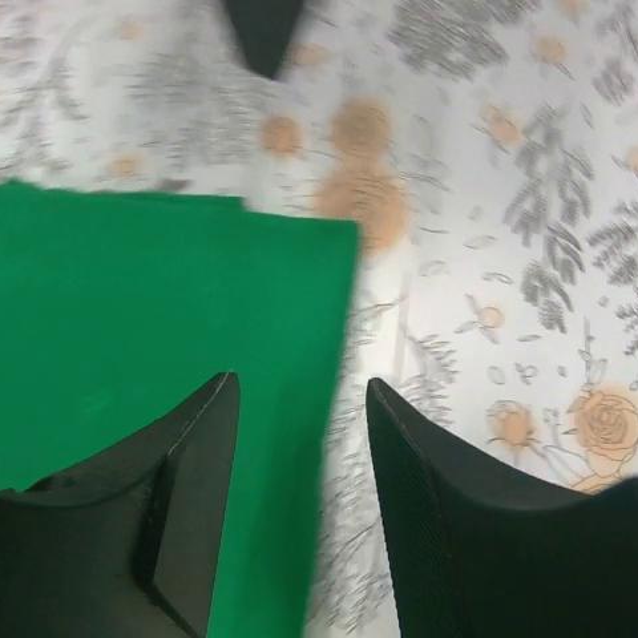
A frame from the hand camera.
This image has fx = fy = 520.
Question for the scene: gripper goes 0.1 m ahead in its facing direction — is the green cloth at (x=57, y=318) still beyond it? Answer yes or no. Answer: no
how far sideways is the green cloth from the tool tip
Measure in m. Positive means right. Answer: -0.109
